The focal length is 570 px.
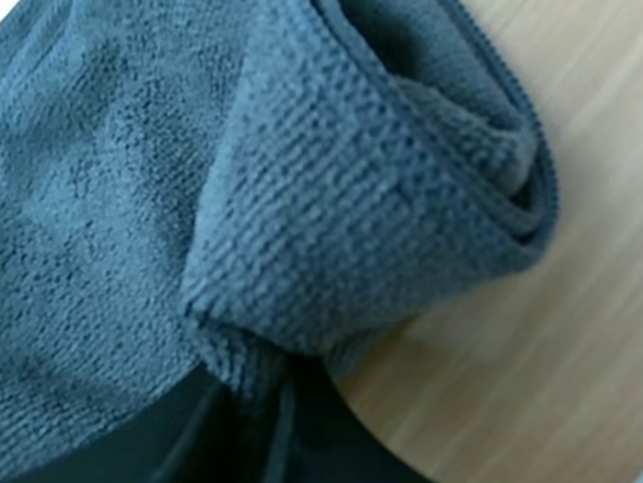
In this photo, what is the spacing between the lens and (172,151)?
146 millimetres

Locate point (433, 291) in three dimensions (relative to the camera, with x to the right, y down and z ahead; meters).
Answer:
(0.020, 0.009, 0.104)

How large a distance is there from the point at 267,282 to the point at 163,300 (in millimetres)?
52

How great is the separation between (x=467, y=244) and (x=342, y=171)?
0.024 metres

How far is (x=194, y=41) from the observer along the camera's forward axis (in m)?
0.148

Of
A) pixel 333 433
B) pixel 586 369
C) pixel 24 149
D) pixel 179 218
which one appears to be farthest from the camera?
pixel 24 149

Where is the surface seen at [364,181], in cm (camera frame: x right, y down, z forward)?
(0.7, -1.0, 9.1)

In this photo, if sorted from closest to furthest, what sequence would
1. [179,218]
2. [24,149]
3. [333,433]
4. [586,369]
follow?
[333,433], [586,369], [179,218], [24,149]

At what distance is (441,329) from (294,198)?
5.3 cm

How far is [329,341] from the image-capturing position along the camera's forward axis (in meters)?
0.107

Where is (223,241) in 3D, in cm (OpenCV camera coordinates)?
(-1.7, 0.0, 9.8)

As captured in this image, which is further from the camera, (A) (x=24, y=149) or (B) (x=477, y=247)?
(A) (x=24, y=149)

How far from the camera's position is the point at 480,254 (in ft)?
0.318

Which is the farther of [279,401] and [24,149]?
[24,149]

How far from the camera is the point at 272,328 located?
0.325ft

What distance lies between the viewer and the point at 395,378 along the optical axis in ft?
0.430

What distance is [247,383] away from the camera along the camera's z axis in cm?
9.6

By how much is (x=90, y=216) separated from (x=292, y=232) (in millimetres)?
84

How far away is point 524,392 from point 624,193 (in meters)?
0.046

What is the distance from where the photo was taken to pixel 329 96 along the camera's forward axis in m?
0.092

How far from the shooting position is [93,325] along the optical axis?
0.149 m

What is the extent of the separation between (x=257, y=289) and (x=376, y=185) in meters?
0.027

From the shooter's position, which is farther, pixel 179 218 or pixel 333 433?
pixel 179 218
